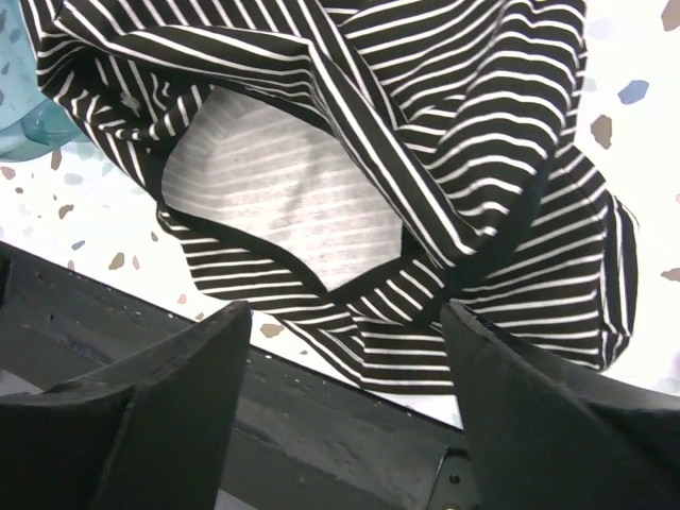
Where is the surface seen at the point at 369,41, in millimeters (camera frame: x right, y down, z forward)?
(11, -121, 229)

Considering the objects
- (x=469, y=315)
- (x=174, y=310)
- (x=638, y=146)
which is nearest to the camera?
(x=469, y=315)

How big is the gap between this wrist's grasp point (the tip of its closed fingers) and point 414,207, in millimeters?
45

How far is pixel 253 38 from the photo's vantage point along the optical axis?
18.4cm

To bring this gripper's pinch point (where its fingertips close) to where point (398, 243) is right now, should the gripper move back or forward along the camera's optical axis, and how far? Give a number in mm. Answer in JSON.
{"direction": "forward", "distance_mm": 103}

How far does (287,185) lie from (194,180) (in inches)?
2.81

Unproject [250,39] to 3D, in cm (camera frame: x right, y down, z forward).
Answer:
(-4.4, -9.8, 18.4)

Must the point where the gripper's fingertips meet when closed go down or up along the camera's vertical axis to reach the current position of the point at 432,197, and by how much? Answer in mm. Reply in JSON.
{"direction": "up", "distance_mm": 41}

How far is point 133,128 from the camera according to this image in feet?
0.762

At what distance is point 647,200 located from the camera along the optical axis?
0.763ft

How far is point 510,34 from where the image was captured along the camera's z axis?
0.172m

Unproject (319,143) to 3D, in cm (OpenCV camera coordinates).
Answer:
(-1.8, -7.1, 25.3)

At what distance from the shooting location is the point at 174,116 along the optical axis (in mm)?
219

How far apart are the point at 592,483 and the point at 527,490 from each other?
0.021 m

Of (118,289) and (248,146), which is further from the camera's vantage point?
(118,289)

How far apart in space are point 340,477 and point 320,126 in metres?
0.232

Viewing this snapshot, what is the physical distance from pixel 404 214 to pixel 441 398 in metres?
0.160

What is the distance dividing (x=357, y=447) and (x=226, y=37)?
0.839 feet

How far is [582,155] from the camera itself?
226mm

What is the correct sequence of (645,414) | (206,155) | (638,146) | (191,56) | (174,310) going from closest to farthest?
(645,414) < (191,56) < (638,146) < (206,155) < (174,310)

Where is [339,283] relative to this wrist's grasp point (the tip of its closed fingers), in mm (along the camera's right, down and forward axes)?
(-4, -4, 122)

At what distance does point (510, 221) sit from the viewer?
0.149 metres

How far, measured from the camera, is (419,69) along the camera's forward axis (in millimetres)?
223

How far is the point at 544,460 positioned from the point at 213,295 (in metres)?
0.267

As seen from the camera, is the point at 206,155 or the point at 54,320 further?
the point at 54,320

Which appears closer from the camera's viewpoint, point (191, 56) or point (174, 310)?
point (191, 56)

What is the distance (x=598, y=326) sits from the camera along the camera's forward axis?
22.1 centimetres
